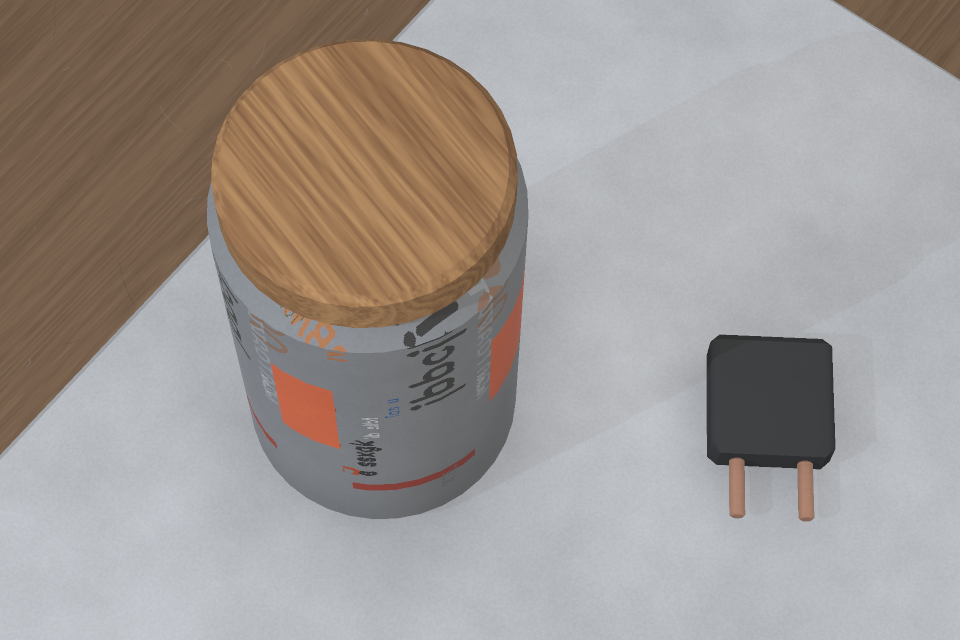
**Camera-to-jar at (372, 272) range, in mm? Just the number.**
443

**Is the charger at (770, 410) nearer than 300mm to the camera or not? True or false?**
false

**Not the pixel distance, the real one: how far is the charger at (770, 410) from the jar at (372, 272), in mm? Just the number.**
163

**From the camera's viewpoint, is the spot at pixel (501, 169) closer in than the spot at pixel (537, 170)? True or false?**
true

**Where along the depth axis is the spot at pixel (832, 429), counting from the camera, in mm? Just the number.**
562

**Depth of the spot at pixel (653, 41) from the viewer, in mm? Just the number.**
631

**Any idea how far the spot at pixel (832, 429) is from the spot at pixel (450, 121), in mm? Just the number.**
165

